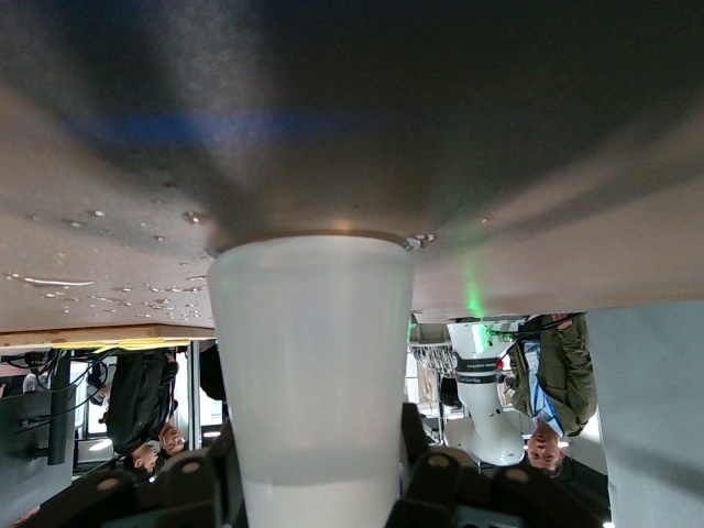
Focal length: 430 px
<question>Is point [571, 234] nearer than 10 cm to the camera or not? Answer yes or no.</question>
<answer>no</answer>
<question>Say the depth of point [55, 286].</question>
<answer>18.1 cm</answer>
<question>Depth of point [219, 274] from the viewer?</question>
<answer>11.9 cm</answer>
